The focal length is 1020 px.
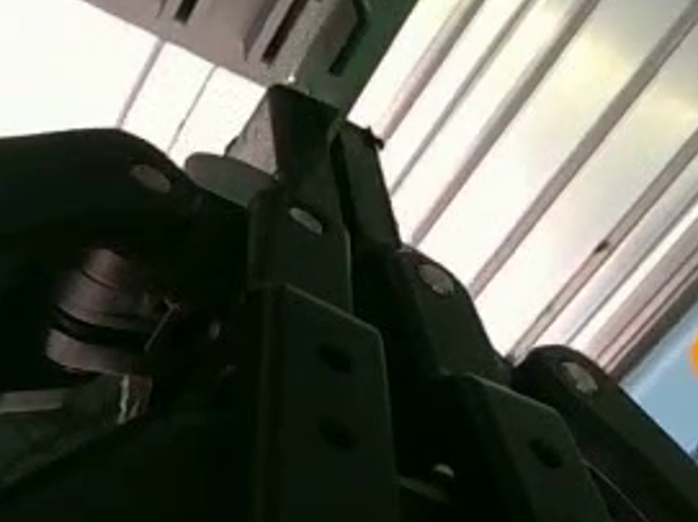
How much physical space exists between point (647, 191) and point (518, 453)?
1.255 feet

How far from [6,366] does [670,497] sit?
0.237ft

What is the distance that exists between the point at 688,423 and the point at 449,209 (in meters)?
0.15

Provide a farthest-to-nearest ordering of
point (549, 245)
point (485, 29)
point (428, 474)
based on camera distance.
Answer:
1. point (549, 245)
2. point (485, 29)
3. point (428, 474)

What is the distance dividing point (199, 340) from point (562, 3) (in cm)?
32.5

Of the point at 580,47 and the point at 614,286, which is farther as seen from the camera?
the point at 614,286

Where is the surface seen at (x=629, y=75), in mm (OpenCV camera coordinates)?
(114, -76, 427)

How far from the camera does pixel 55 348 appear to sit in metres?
0.11

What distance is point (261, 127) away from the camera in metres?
0.16

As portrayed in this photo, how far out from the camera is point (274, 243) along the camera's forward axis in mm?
116

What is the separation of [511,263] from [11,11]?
0.24m

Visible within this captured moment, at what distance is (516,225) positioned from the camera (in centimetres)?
46.5

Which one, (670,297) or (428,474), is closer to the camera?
(428,474)

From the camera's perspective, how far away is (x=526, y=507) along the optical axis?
90 mm

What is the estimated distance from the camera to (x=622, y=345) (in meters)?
0.51

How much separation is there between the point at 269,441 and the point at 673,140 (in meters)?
0.40

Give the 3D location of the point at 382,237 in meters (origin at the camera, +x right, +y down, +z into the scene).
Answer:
(0.004, -0.003, 0.141)

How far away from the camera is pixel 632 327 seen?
502 millimetres

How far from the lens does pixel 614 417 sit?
12.3cm

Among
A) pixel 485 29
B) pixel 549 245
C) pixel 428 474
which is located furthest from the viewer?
pixel 549 245

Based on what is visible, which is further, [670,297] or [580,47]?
[670,297]

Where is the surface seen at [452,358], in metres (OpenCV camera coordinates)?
(0.011, 0.011, 0.118)

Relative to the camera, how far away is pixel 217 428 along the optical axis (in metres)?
0.09
